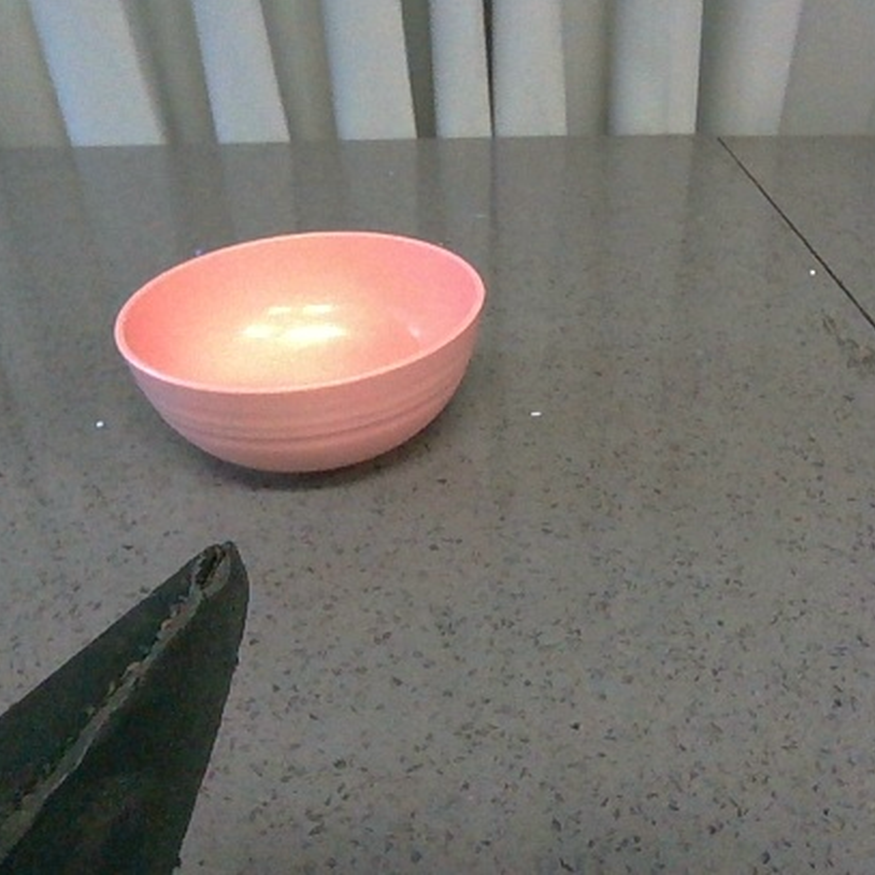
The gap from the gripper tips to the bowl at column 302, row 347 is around 30.4 cm.
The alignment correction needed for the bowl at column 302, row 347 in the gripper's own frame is 9.8 cm left and 11.5 cm down.
